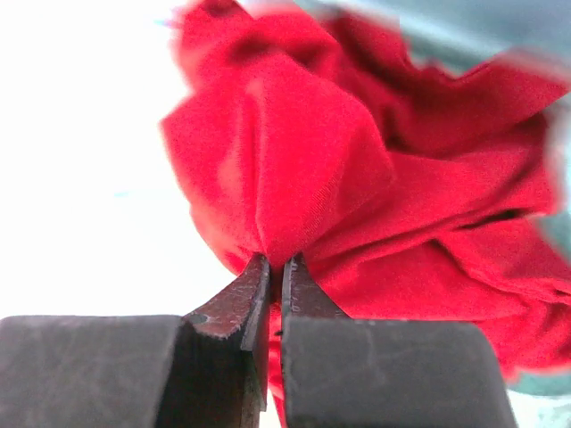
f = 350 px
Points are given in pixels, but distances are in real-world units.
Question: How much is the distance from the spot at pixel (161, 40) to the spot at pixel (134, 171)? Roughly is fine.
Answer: approximately 113 millimeters

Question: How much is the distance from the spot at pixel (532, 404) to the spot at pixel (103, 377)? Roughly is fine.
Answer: approximately 296 millimeters

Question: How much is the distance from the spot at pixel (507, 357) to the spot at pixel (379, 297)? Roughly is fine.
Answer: approximately 98 millimeters

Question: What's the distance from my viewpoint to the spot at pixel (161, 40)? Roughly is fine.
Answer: approximately 284 millimeters

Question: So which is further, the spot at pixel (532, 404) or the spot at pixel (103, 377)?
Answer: the spot at pixel (532, 404)

